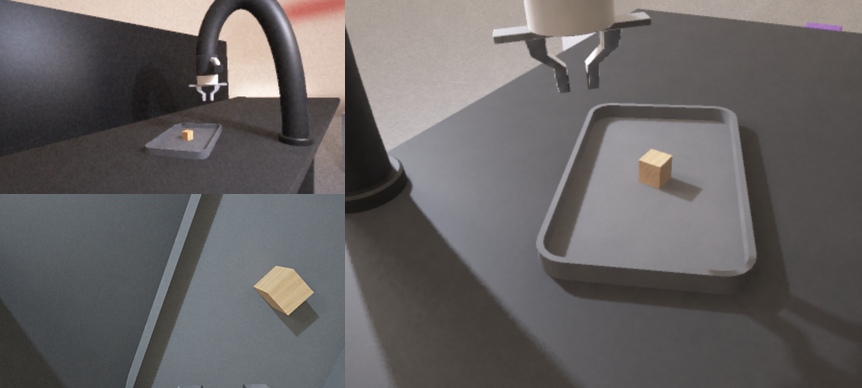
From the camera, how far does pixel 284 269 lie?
0.669ft

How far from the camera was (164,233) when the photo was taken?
21.3cm

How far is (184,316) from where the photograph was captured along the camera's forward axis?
0.739 feet

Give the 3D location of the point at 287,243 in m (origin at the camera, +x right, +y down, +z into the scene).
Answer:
(0.098, -0.041, 0.219)

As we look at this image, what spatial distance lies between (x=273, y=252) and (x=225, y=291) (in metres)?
0.053

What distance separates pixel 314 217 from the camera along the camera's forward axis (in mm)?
216

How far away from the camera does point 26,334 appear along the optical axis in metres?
0.223

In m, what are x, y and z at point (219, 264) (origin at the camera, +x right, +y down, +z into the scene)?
(0.040, -0.023, 0.218)

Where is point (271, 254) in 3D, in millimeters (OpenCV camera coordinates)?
(86, -32, 220)

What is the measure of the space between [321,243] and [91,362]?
9.11 inches

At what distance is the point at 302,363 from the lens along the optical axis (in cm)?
24.1

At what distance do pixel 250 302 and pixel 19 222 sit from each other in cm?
21.1

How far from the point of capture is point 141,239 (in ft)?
0.700

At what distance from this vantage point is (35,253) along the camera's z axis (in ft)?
0.688

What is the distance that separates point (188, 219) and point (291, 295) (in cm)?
9.9

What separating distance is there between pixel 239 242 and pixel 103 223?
0.383 ft

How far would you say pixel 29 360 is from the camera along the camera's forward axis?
22.7cm
